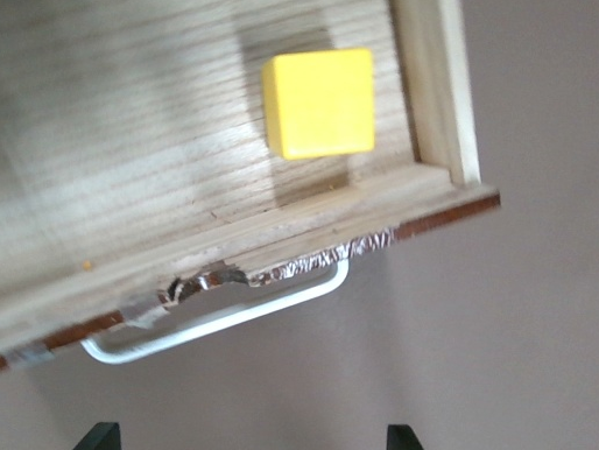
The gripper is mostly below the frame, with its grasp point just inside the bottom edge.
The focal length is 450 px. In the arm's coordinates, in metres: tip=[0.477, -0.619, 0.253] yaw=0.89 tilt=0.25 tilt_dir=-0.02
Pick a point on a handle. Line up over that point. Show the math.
Handle: at (191, 330)
Going straight down, the gripper lands at: (234, 324)
Gap right in the picture ~ -0.027 m
Gap up in the picture ~ -0.002 m
Picture right, in the arm's axes = (cos(yaw), sin(yaw)) = (cos(0.89), sin(0.89)) = (0.629, 0.777)
Picture up, in the arm's axes = (-sin(yaw), cos(yaw)) = (-0.777, 0.629)
Move = gap right * picture right + gap up * picture up = -0.027 * (0.629, 0.777) + (-0.002) * (-0.777, 0.629) = (-0.015, -0.022) m
Target = tip + move = (0.477, -0.619) + (-0.015, -0.022) = (0.462, -0.641) m
Distance to move = sqrt((-0.015)**2 + (-0.022)**2) = 0.027 m
Lined up before moving (within 0.02 m)? 0.027 >= 0.02, so no
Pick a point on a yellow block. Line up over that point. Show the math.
Yellow block: at (318, 92)
Going straight down, the gripper lands at: (234, 324)
Gap right in the picture ~ 0.045 m
Gap up in the picture ~ 0.130 m
Picture right, in the arm's axes = (cos(yaw), sin(yaw)) = (cos(0.89), sin(0.89)) = (0.629, 0.777)
Picture up, in the arm's axes = (-sin(yaw), cos(yaw)) = (-0.777, 0.629)
Move = gap right * picture right + gap up * picture up = 0.045 * (0.629, 0.777) + 0.130 * (-0.777, 0.629) = (-0.073, 0.117) m
Target = tip + move = (0.477, -0.619) + (-0.073, 0.117) = (0.404, -0.502) m
Distance to move = sqrt((-0.073)**2 + 0.117**2) = 0.138 m
Lined up before moving (within 0.02 m)? 0.138 >= 0.02, so no
